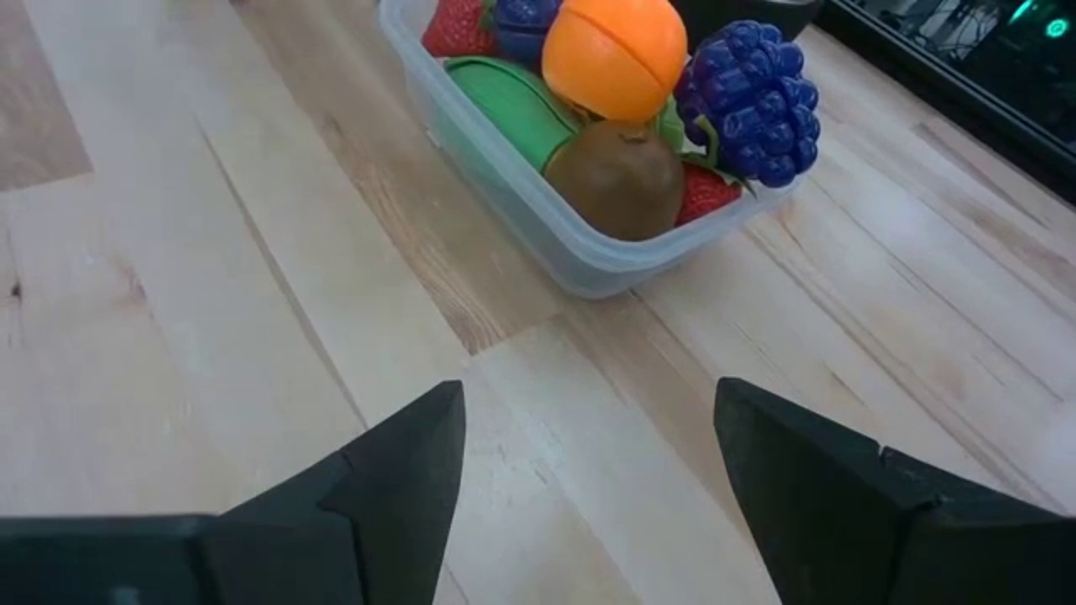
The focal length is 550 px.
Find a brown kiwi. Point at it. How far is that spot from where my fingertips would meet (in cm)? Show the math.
Where the fingertips would meet: at (592, 399), depth ≈ 10.9 cm
Brown kiwi: at (614, 177), depth ≈ 18.5 cm
Forward = object depth - fingertip depth = 18.5 - 10.9 = 7.6 cm
Right of the fingertips ≈ 1.5 cm
Down from the fingertips ≈ -6.2 cm
Distance = sqrt(forward^2 + right^2 + down^2) = sqrt(7.6^2 + 1.5^2 + (-6.2)^2) = 9.9 cm
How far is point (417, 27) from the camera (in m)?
0.244
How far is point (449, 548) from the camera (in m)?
0.166
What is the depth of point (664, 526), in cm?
18.3
